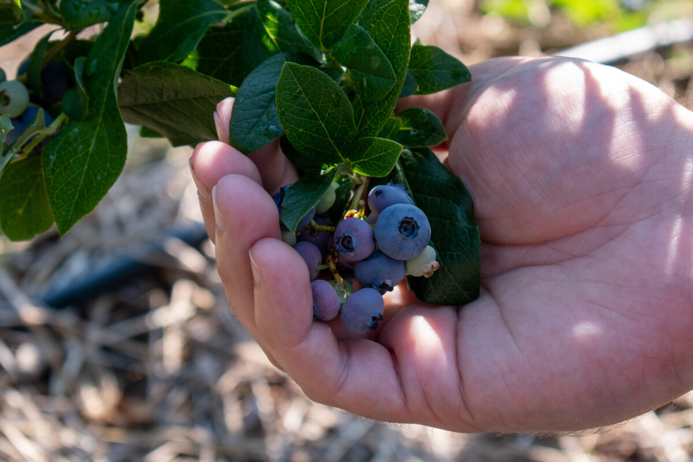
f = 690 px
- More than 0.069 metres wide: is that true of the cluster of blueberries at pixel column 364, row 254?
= Nope
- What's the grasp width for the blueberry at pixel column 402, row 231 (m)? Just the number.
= 0.015
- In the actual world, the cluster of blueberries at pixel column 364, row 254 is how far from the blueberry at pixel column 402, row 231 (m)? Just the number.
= 0.012
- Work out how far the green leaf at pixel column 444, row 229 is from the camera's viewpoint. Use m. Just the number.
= 0.204
